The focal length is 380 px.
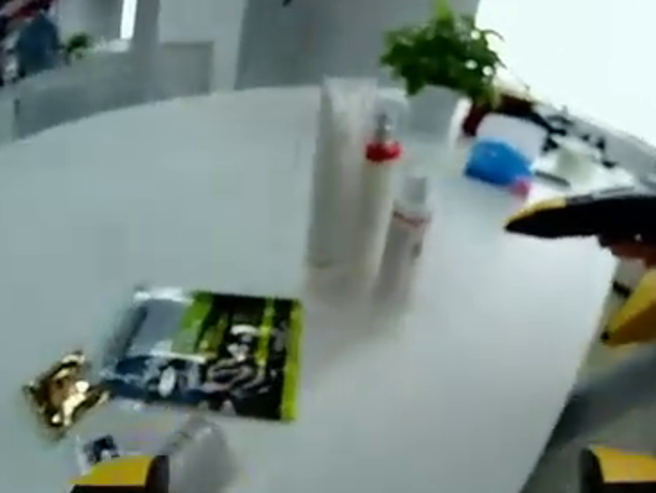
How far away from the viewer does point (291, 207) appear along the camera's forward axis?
486mm

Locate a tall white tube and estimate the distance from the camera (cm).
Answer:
(336,183), 28.9 cm

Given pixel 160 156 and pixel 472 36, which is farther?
pixel 472 36

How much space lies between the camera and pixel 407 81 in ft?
3.078

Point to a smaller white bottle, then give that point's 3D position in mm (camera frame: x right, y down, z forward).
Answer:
[407, 239], at (67, -7, 318)

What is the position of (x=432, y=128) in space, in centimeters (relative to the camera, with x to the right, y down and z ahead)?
(28.0, -33.1, 98.7)

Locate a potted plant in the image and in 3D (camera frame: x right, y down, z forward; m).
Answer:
[443, 51], at (0.293, -0.534, 0.895)

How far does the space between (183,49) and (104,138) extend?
4.223 ft

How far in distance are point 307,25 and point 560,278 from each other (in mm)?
3024

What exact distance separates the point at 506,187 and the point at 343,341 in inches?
20.69

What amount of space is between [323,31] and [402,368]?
302.6cm

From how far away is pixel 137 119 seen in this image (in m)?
0.831

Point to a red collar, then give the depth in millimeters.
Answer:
(382, 151), 316 millimeters

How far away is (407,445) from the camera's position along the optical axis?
0.222 m

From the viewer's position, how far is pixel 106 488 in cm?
7.0

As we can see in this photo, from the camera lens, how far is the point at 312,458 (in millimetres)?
209

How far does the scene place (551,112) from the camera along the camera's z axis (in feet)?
4.358

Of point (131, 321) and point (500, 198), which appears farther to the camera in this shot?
point (500, 198)

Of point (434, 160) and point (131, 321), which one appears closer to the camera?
point (131, 321)

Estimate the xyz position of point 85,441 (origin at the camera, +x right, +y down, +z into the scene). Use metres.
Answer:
(-0.165, 0.120, 0.189)

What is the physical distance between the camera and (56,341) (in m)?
0.254

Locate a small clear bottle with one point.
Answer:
(176,454)

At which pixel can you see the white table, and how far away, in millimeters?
[76,230], 393 millimeters
